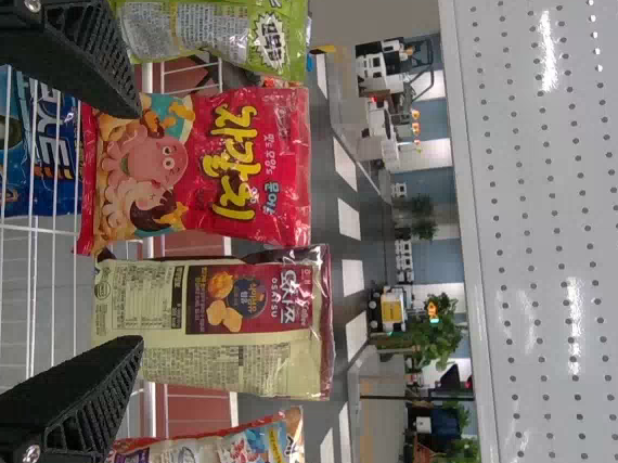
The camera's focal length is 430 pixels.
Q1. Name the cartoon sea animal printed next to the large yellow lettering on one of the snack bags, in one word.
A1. Octopus

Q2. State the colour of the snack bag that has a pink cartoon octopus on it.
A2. The bag with the octopus is mainly red.

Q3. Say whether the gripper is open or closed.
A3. It is open.

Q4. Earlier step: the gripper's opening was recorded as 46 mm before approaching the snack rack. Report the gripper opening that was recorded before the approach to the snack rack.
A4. 46 mm

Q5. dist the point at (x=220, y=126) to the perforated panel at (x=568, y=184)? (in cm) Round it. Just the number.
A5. 32

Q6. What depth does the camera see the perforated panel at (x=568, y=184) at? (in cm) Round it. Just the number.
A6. 38

